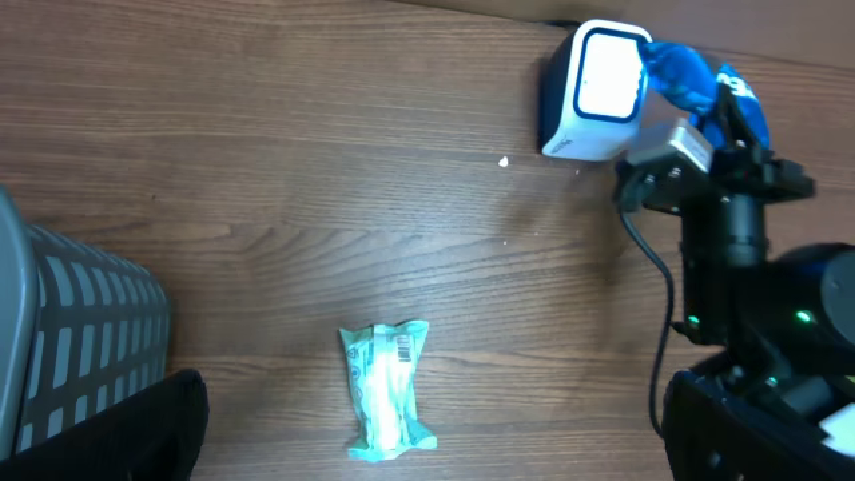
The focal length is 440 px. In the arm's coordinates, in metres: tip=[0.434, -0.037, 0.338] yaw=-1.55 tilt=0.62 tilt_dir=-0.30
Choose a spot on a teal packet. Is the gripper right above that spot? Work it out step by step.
Teal packet: at (384, 346)
Spot straight below the gripper: (349, 317)
Offset right in the image ≈ 0.030 m
Offset up in the image ≈ -0.025 m
Image right, in the arm's axes = (cos(yaw), sin(yaw)) = (cos(-1.55), sin(-1.55)) = (0.021, -1.000)
Image up, in the arm's axes = (-sin(yaw), cos(yaw)) = (1.000, 0.021)
Move = offset right · image right + offset up · image up = 0.030 · (0.021, -1.000) + (-0.025) · (1.000, 0.021) = (-0.024, -0.031) m
Target = tip + move = (0.434, -0.037) + (-0.024, -0.031) = (0.410, -0.068) m
Length of the move = √((-0.024)² + (-0.031)²) = 0.039 m
Lined up (within 0.02 m)? 0.039 ≥ 0.02, so no
